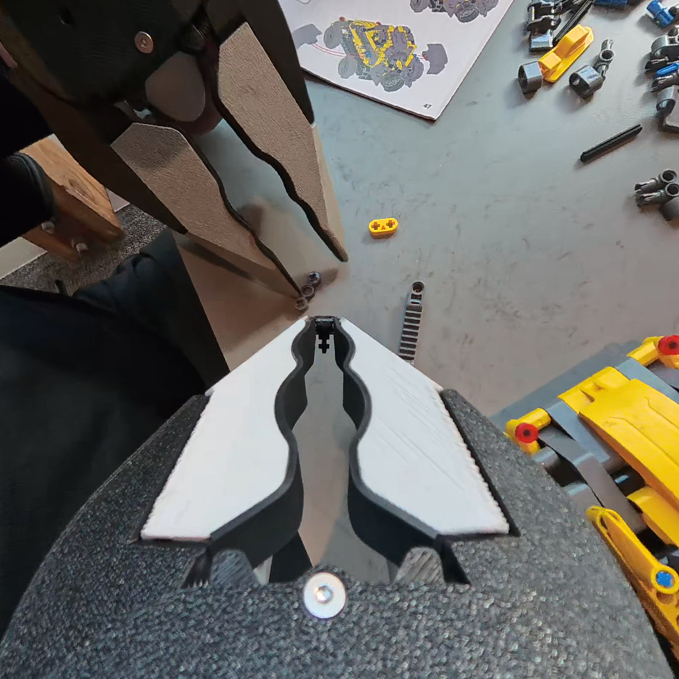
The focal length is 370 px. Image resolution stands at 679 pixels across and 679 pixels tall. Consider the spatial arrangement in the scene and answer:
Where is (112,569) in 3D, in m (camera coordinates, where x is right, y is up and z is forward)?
(-0.036, -0.036, 0.055)

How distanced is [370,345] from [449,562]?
68 millimetres

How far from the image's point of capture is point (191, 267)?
0.722 ft

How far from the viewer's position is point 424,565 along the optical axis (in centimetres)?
5.7

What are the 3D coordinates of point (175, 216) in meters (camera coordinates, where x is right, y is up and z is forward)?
(-0.071, 0.053, 0.160)

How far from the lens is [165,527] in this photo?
61 mm

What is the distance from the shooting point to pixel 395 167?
21.8 cm

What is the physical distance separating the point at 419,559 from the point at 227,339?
17.0 cm

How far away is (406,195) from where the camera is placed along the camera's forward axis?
0.213 metres

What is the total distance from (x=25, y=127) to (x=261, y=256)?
19.2 cm

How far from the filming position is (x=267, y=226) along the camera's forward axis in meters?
0.220

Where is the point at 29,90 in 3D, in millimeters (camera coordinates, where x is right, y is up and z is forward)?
(-110, 88, 132)

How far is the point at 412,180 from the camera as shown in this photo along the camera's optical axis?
21.5 centimetres

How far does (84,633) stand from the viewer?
0.156 ft

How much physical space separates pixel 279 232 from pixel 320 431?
4.60 inches

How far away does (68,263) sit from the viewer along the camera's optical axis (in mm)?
1076

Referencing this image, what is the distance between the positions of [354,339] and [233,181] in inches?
6.48
